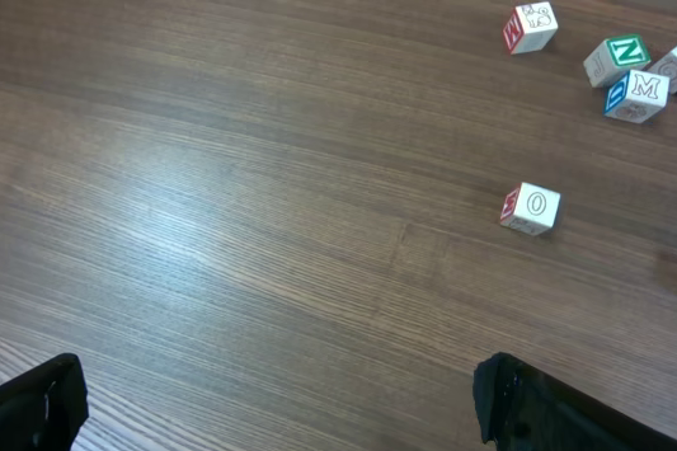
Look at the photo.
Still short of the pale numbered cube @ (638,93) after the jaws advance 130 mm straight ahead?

Yep

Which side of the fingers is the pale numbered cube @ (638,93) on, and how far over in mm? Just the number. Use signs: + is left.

-294

